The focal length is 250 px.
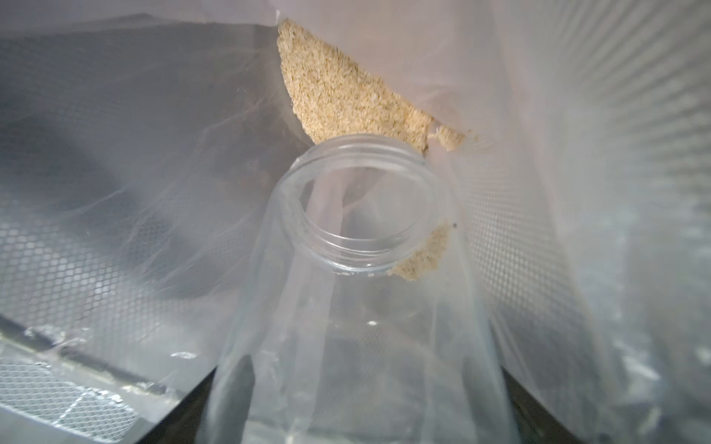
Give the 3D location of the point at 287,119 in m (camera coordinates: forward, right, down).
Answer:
(0.254, -0.069, -0.097)

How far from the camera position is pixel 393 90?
18.3 centimetres

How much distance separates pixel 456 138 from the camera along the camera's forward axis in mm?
200

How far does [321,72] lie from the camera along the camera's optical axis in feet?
0.72

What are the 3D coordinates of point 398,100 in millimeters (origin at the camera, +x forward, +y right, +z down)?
(221, 38, -100)

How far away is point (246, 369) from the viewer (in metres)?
0.08

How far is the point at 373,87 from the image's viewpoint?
21.5 cm

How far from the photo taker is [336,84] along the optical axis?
8.69 inches

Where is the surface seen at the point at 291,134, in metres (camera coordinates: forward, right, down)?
(0.257, -0.066, -0.085)

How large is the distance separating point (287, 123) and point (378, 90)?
0.10 meters

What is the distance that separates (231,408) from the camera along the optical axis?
68 millimetres

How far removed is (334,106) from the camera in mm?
233

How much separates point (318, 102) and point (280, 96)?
42mm

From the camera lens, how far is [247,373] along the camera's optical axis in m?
0.08
